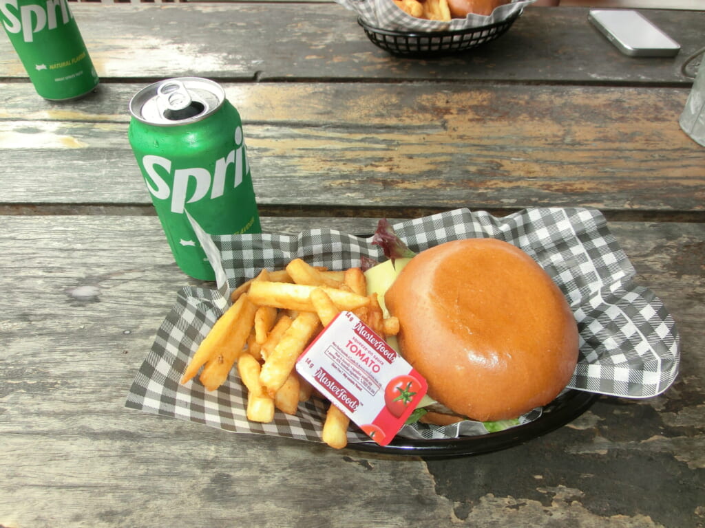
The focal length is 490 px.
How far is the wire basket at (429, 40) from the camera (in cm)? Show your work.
Edges: (358, 24), (520, 16)
Physical span ≈ 21.6 cm
Span in pixels = √((520 − 358)² + (24 − 16)²) = 162 px
Distance from the camera = focal length × physical span ÷ span in pixels = 490 × 21.6 ÷ 162 = 65.3 cm
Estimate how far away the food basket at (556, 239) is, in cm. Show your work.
Edges: (146, 353), (679, 336)
Physical span ≈ 30.7 cm
Span in pixels = √((679 − 146)² + (353 − 336)²) = 533 px
Distance from the camera = focal length × physical span ÷ span in pixels = 490 × 30.7 ÷ 533 = 28.2 cm
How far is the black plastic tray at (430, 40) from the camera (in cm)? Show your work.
Edges: (357, 22), (520, 16)
Physical span ≈ 21.6 cm
Span in pixels = √((520 − 357)² + (22 − 16)²) = 163 px
Distance from the camera = focal length × physical span ÷ span in pixels = 490 × 21.6 ÷ 163 = 64.9 cm
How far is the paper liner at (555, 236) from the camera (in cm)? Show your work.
Edges: (138, 371), (678, 353)
Physical span ≈ 31.1 cm
Span in pixels = √((678 − 138)² + (371 − 353)²) = 540 px
Distance from the camera = focal length × physical span ÷ span in pixels = 490 × 31.1 ÷ 540 = 28.2 cm
